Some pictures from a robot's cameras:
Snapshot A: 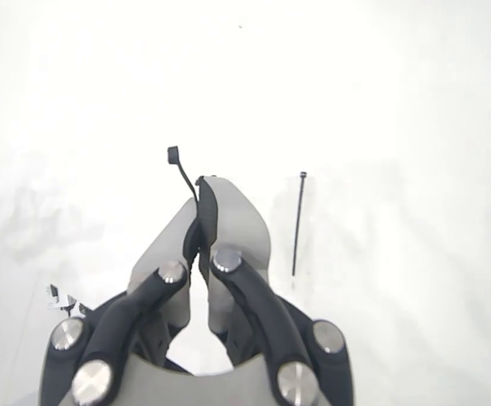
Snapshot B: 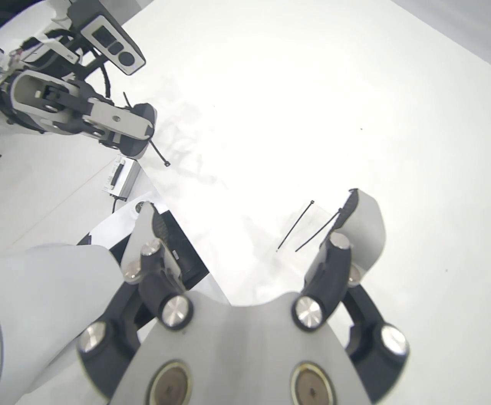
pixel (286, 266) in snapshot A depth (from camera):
26cm
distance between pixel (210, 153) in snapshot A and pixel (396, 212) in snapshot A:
18cm
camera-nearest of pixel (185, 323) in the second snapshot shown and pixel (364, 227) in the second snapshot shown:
pixel (185, 323) in the second snapshot shown
